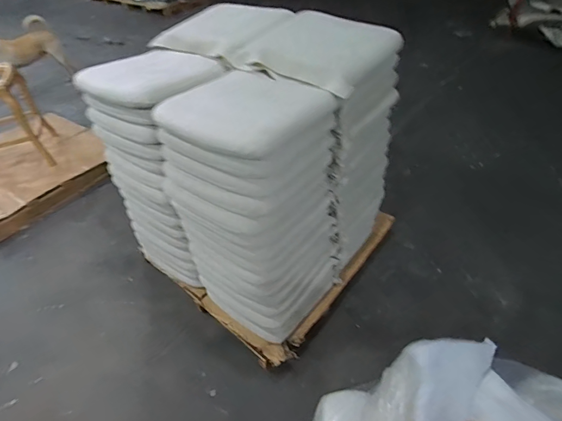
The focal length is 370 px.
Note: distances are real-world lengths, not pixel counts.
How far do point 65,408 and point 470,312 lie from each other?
71.38 inches

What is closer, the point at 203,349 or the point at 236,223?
the point at 236,223

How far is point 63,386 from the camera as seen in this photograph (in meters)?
1.509

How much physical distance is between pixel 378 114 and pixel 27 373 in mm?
1826

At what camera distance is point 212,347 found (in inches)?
63.14

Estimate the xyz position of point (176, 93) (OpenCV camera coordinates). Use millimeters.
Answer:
(-345, -386, 1209)

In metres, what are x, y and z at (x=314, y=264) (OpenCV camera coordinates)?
(0.136, 0.220, 1.493)

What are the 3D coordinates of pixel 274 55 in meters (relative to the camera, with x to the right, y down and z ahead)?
(-0.021, -0.522, 1.234)

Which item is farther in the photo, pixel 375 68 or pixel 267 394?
pixel 267 394

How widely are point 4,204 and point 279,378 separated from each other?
2049 millimetres

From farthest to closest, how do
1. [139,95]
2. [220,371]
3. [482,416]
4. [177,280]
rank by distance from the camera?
1. [177,280]
2. [220,371]
3. [139,95]
4. [482,416]

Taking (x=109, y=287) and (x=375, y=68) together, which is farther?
(x=109, y=287)

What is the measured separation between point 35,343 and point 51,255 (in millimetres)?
551

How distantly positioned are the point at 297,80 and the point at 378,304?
1.097 metres

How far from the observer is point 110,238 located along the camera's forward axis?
2.062m

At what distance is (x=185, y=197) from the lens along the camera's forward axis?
1.214m

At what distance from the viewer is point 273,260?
125.2 centimetres

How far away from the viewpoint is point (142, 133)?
1187mm

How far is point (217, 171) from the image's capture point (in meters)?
1.034

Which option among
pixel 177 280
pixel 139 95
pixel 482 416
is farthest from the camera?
pixel 177 280

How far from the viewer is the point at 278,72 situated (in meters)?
1.218

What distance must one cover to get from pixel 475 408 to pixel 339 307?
74.7cm

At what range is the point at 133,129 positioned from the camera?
1212mm
